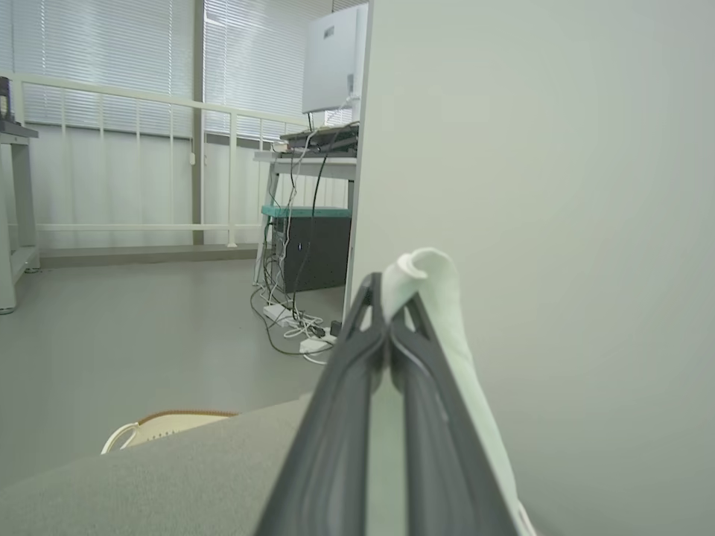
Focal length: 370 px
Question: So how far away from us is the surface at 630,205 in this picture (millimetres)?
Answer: 480

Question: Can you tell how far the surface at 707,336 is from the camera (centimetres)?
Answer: 41.1

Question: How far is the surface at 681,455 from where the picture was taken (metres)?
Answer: 0.435

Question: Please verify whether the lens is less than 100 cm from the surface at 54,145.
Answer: no

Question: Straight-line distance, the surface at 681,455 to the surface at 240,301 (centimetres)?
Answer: 209.6

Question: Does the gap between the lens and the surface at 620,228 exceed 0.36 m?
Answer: yes

